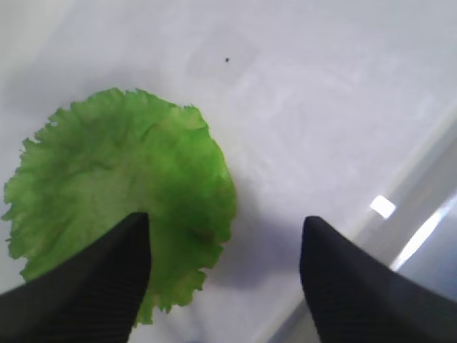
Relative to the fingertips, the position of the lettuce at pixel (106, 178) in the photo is higher.
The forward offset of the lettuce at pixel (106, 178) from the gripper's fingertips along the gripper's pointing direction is 5.5 cm.
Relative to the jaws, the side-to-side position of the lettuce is 6.1 cm to the left.
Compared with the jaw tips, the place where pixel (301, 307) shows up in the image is lower.
